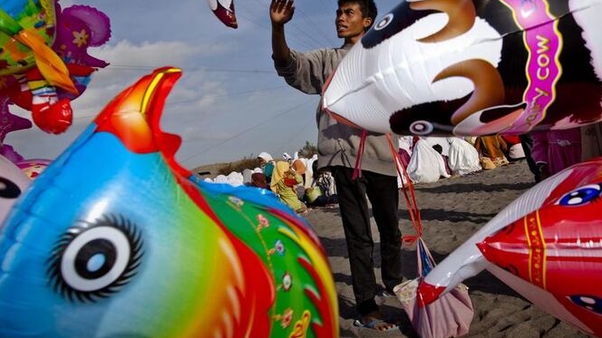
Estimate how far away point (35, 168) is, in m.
1.471
